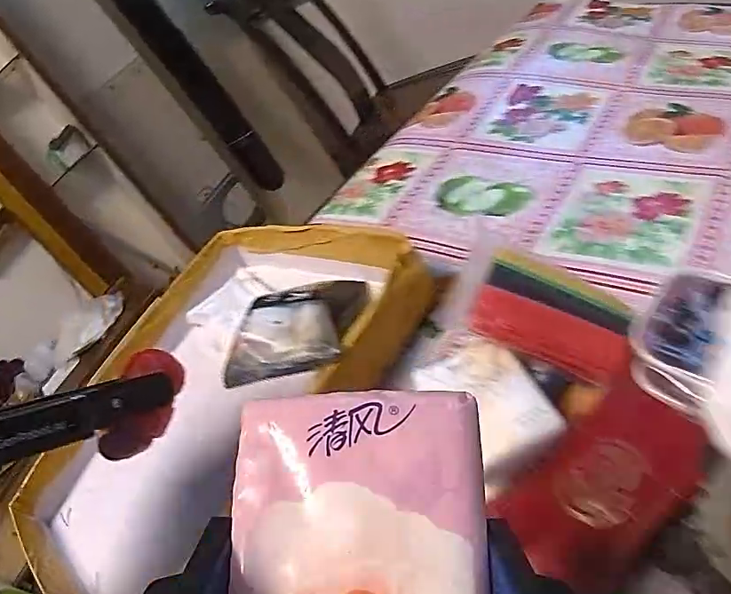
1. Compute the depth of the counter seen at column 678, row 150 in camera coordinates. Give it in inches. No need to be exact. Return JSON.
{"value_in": 14}
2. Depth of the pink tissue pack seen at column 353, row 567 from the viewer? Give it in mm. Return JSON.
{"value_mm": 95}
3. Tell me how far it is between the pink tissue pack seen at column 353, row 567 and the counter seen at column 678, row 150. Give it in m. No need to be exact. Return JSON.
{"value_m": 0.40}
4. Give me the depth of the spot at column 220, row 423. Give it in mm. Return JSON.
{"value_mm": 375}
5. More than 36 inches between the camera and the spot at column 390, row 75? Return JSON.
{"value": true}
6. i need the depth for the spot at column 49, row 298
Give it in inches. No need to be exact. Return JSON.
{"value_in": 76}
